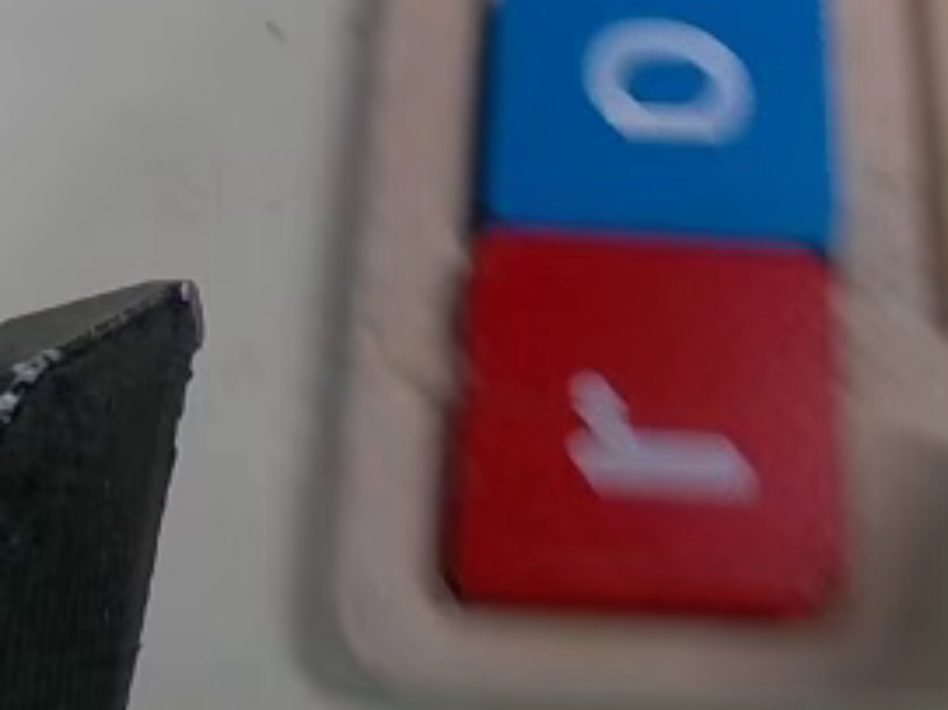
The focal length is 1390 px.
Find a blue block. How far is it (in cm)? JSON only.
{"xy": [659, 89], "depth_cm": 12.3}
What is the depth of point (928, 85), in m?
0.131
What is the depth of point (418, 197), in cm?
12.2
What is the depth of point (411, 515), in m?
0.110
